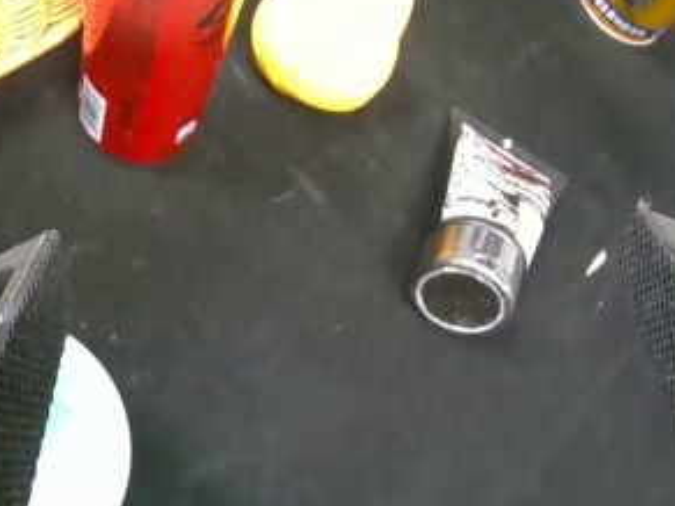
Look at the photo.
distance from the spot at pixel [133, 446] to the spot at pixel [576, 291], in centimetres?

My estimate is 24.4 centimetres.

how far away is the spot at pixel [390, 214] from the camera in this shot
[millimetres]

384 millimetres or so.

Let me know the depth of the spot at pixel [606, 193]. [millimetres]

It's 446 millimetres away.

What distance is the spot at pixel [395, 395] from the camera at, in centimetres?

It's 34.2 centimetres away.

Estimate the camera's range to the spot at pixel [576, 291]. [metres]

Its depth is about 0.407 metres.

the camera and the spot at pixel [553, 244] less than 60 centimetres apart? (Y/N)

Y

